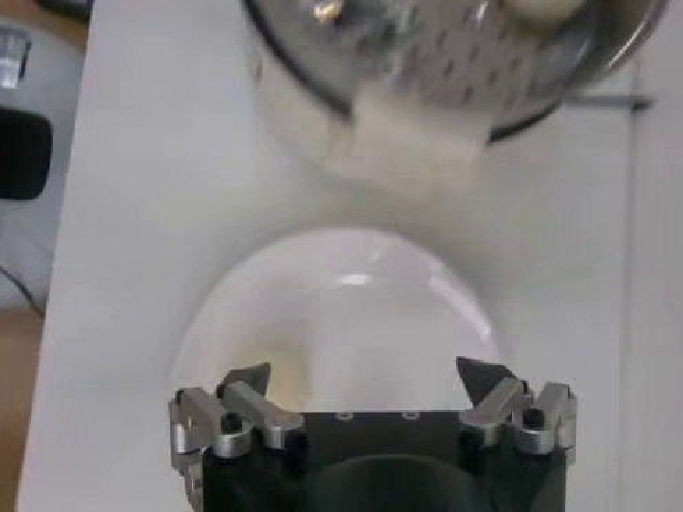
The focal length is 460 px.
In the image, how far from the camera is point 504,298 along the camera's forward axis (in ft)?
1.566

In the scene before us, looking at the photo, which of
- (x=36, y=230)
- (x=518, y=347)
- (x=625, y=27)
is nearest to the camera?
(x=625, y=27)

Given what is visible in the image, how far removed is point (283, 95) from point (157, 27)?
6.78 inches

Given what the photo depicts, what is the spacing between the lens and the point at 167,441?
1.343 ft

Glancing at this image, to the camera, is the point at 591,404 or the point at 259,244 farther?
the point at 591,404

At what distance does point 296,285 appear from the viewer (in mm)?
434

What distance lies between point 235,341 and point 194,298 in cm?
5.6

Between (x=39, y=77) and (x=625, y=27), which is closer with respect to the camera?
(x=625, y=27)

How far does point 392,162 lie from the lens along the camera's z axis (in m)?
0.270

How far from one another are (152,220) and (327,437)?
33.9 centimetres

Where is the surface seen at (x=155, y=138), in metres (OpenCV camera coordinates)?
(-0.177, -0.111, 0.437)

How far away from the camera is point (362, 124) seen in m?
0.265

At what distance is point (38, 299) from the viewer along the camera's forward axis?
0.911 m

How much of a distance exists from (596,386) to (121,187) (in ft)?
1.713

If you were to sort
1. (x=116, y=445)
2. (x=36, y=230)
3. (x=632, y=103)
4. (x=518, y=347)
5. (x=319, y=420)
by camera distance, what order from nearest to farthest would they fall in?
(x=319, y=420) → (x=116, y=445) → (x=518, y=347) → (x=632, y=103) → (x=36, y=230)

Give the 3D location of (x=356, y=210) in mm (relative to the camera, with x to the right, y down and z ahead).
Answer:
(15, -45, 462)

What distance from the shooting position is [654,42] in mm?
535

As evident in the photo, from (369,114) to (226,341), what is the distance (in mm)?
251

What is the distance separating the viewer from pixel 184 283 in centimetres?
42.7

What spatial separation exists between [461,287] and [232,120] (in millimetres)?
276

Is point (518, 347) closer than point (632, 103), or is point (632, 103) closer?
point (518, 347)

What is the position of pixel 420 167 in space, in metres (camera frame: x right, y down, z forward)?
(0.047, -0.052, 0.273)

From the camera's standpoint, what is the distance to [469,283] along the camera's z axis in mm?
473
